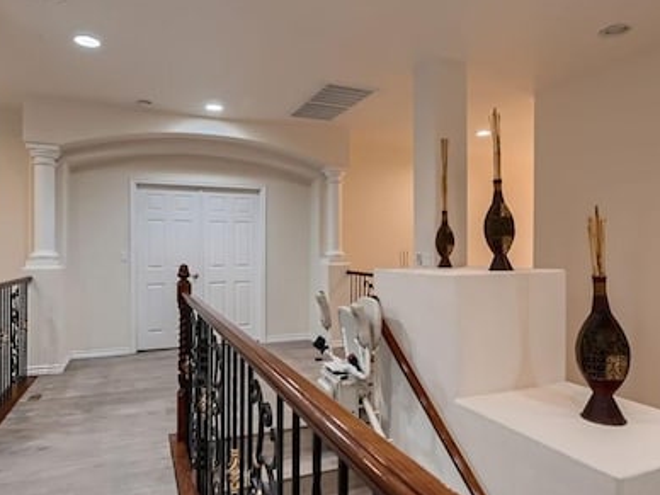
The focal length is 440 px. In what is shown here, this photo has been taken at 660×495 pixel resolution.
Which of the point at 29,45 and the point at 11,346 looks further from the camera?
the point at 11,346

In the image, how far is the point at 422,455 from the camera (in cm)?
235

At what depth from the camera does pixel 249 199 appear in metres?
5.52

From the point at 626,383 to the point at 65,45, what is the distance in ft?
16.1

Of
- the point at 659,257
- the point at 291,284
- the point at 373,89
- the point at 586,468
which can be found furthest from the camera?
the point at 291,284

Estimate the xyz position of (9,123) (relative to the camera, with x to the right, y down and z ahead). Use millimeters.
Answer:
(-3280, -1265, 4337)

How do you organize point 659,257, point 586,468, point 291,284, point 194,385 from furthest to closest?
1. point 291,284
2. point 659,257
3. point 194,385
4. point 586,468

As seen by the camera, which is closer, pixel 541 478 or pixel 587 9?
pixel 541 478

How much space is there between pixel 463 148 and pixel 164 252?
351 cm

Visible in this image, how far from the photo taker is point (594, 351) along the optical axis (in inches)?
70.8

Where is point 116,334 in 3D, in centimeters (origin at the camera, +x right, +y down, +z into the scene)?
(-242, 98, 484)

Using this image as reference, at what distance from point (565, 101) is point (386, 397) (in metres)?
3.12

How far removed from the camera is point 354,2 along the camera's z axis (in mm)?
2631

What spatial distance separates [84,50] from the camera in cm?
310

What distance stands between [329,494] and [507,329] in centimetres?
152

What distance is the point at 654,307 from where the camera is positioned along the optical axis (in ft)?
11.2

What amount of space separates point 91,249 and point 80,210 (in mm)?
443

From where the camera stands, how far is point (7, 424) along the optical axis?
286cm

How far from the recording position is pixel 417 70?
357 centimetres

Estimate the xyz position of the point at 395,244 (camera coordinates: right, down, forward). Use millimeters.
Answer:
(932, -47, 6412)

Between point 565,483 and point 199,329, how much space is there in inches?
61.1

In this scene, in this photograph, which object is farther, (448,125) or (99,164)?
(99,164)

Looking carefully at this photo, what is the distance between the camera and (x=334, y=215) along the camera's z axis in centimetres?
552
